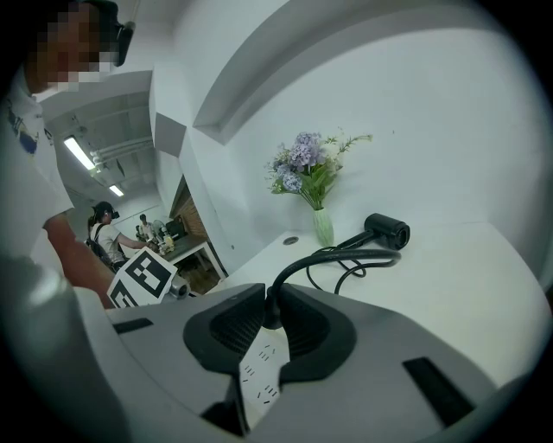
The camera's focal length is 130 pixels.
Estimate the real-world distance between the surface at (248, 188) and the black plug near (270, 314). No need to be exact.
71 centimeters

In the actual world, the surface at (338, 170) is how far from the surface at (171, 254)? No need to be exact.
165 centimeters

Depth reading at the black plug near (270, 314)? No need to be exact.
10 centimeters

In three-dimensional space, how far apart are the surface at (375, 114) and the surface at (198, 165)? No need to be exact.
81 centimeters

How far would I have to move to get from the surface at (360, 122) to the surface at (251, 247) in a straight line? No need to be exact.
83 centimeters

Guess how far the surface at (171, 254) is from the lens. No need to be exact.
117 centimeters

depth from camera for the surface at (375, 114)
No need to be exact.
27 centimeters

how about the surface at (251, 247), is it farther than 130 centimeters from the camera
no

